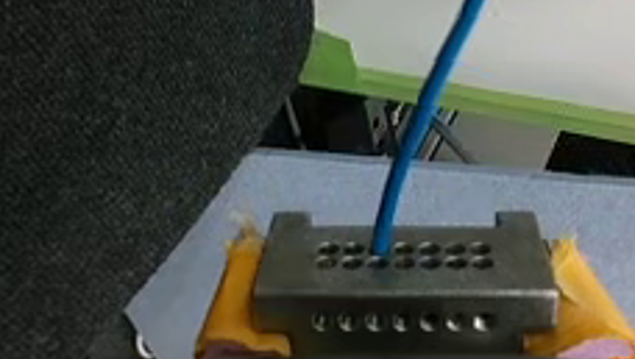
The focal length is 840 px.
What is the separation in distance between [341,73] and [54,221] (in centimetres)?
21.8

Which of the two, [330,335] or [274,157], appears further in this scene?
[274,157]

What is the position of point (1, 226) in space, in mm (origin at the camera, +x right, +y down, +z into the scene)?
(-143, 21, 399)

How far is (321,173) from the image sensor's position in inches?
21.05

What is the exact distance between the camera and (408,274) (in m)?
0.116

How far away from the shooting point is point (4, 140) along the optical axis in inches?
15.46

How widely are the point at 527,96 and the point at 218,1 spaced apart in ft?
0.616

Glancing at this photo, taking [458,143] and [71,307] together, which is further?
[458,143]

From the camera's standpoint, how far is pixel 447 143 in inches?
42.14

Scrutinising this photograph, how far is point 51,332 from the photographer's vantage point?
437mm

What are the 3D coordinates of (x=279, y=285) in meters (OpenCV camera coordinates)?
(-0.005, 0.014, 0.115)

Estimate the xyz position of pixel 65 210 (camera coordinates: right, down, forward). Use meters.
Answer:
(-0.122, 0.015, 0.423)

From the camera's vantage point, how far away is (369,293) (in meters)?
0.112

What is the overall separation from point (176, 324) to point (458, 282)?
0.651 metres

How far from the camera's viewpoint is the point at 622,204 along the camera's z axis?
1.523 ft

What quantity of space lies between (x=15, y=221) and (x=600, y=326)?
34.1 centimetres

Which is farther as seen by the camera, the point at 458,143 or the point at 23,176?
the point at 458,143

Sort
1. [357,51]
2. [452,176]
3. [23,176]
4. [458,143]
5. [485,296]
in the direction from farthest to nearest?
[458,143]
[357,51]
[452,176]
[23,176]
[485,296]

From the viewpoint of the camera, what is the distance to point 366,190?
0.530m

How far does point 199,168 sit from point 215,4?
93 mm

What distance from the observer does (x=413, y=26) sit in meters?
0.494

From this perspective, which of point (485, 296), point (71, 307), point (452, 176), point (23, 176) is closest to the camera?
point (485, 296)

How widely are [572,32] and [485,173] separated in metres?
0.099
